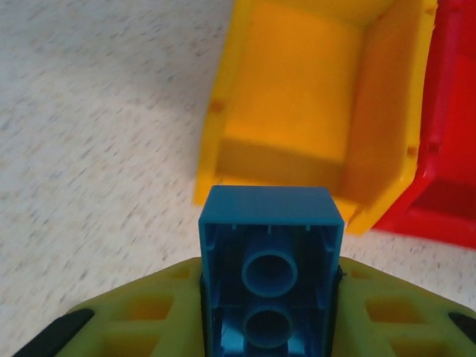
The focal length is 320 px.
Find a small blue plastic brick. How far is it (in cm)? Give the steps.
Location: (270, 239)
Opposite edges: (202, 271), (336, 271)
Span in pixels = 336 - 202 = 134 px
True span ≈ 3.1 cm
Distance = focal length × true span / span in pixels = 320 × 3.1 / 134 = 7.4 cm
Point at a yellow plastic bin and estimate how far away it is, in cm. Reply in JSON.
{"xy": [316, 97], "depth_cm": 25.4}
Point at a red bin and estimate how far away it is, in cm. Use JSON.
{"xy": [465, 199], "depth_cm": 27.3}
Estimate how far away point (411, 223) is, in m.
0.22
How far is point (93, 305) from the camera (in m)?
0.06
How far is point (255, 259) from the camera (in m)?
0.08
